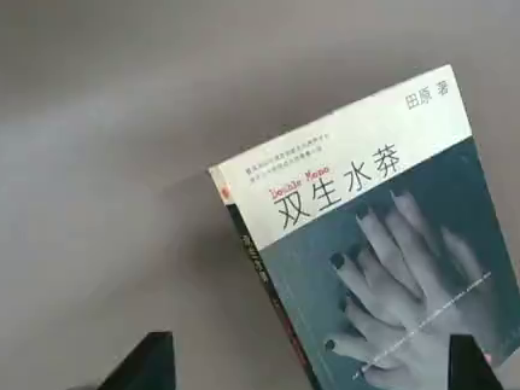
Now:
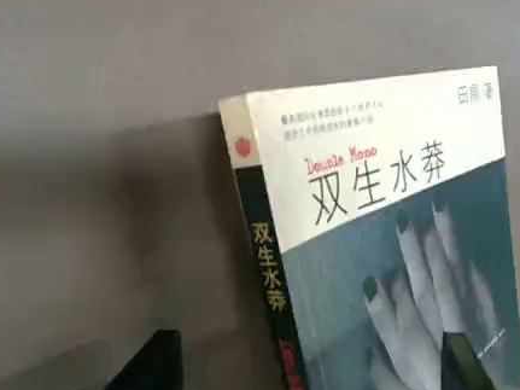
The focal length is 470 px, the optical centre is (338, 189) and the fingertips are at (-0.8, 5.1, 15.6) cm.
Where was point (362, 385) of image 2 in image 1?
[339, 322]
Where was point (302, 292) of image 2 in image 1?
[278, 271]
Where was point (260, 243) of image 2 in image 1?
[247, 245]
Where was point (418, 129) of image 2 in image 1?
[367, 142]
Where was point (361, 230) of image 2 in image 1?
[324, 224]
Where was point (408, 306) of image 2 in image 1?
[375, 267]
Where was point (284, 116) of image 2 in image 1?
[248, 169]
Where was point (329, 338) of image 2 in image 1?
[305, 296]
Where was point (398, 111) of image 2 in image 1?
[346, 134]
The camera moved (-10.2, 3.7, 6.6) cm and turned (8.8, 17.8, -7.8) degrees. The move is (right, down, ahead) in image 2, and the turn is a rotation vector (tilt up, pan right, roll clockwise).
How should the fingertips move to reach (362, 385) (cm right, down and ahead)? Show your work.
Match in image 1: (339, 322)
Lens distortion: small
With the camera's turn undone = (339, 322) rotated by (-8.8, -17.8, 7.8) degrees = (158, 403)
Disparity in x = 158 − 362 = -204 px
Pixels from centre = 158 − 338 = -180 px
Depth = (focal length × move right − pixels from centre × move ahead) ÷ disparity = (470 × (-10.2) − (-180) × 6.6) ÷ (-204) = (-4794 − (-1188)) ÷ (-204) = -3606 ÷ (-204) = 17.7 cm
Right of the camera = (x − centre x) × depth ÷ focal length = (362 − 338) × 17.7 ÷ 470 = 0.9 cm
Down from the camera = (y − centre y) × depth ÷ focal length = (385 − 189) × 17.7 ÷ 470 = 7.4 cm
Offset = (right, down, depth) − fingertips = (0.9, 7.4, 17.7) − (-0.8, 5.1, 15.6) = (1.7, 2.3, 2.1) cm
Between the fingers? no
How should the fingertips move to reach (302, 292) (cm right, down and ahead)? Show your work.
Match in image 1: (278, 271)
Lens distortion: small
With the camera's turn undone = (278, 271) rotated by (-8.8, -17.8, 7.8) degrees = (94, 340)
Disparity in x = 94 − 302 = -208 px
Pixels from centre = 94 − 338 = -244 px
Depth = (focal length × move right − pixels from centre × move ahead) ÷ disparity = (470 × (-10.2) − (-244) × 6.6) ÷ (-208) = (-4794 − (-1610.4)) ÷ (-208) = -3183.6 ÷ (-208) = 15.3 cm
Right of the camera = (x − centre x) × depth ÷ focal length = (302 − 338) × 15.3 ÷ 470 = -1.2 cm
Down from the camera = (y − centre y) × depth ÷ focal length = (292 − 189) × 15.3 ÷ 470 = 3.4 cm
Offset = (right, down, depth) − fingertips = (-1.2, 3.4, 15.3) − (-0.8, 5.1, 15.6) = (-0.4, -1.7, -0.3) cm
Between the fingers? maybe
